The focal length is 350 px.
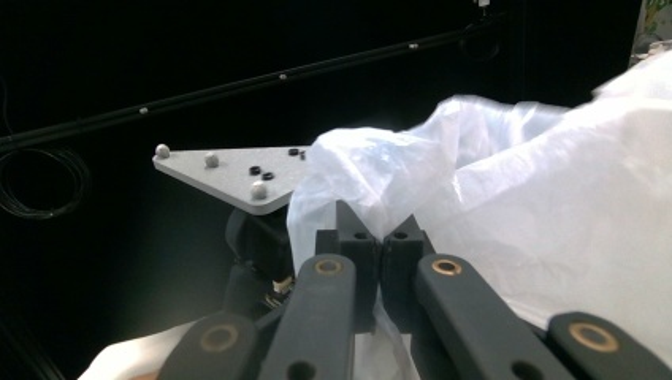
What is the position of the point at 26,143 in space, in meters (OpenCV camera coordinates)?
(-0.993, -0.149, 1.098)

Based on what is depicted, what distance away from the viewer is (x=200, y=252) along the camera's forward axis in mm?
1435

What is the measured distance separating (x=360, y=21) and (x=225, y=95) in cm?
63.0

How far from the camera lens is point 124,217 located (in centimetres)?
128.0

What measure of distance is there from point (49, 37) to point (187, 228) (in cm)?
76.6

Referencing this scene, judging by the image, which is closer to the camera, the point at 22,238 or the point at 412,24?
the point at 22,238

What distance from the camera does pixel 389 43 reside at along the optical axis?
1490 mm

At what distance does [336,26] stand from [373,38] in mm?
172

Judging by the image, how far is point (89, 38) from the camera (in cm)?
109.4

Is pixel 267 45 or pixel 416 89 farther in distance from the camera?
pixel 416 89

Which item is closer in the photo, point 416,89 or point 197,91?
point 197,91

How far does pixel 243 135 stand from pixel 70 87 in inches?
22.46

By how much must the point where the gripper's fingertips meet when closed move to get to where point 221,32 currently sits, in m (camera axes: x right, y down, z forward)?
(-0.421, -0.574, 1.123)

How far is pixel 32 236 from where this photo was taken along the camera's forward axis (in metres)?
1.186

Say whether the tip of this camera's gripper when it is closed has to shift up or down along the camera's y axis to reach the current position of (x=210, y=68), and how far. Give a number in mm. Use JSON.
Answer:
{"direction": "up", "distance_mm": 449}

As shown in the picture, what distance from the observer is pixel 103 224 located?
1.258m

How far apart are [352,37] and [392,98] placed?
1.068 feet

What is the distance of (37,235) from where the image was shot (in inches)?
46.85

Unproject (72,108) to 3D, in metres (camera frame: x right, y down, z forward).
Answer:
(-0.869, -0.268, 1.128)

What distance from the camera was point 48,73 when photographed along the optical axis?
107.9 centimetres

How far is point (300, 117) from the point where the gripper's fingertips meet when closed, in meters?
1.373

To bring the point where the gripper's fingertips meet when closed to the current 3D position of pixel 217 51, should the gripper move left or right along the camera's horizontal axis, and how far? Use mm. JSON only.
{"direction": "left", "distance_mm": 437}

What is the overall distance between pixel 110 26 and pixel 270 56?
52.6cm

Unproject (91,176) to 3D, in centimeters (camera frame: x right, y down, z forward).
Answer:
(-85.7, -4.6, 120.1)

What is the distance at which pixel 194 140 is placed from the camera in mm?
1302
